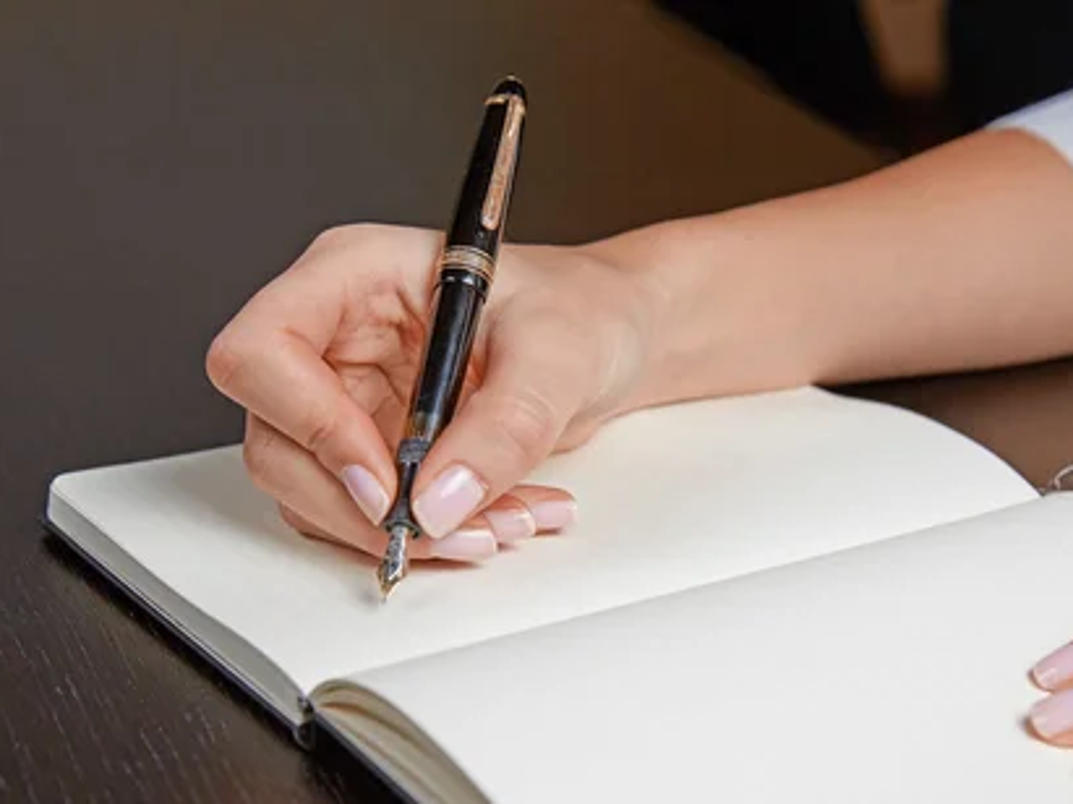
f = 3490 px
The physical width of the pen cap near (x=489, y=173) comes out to 1.1 cm.
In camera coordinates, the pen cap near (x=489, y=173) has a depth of 86.6 cm.
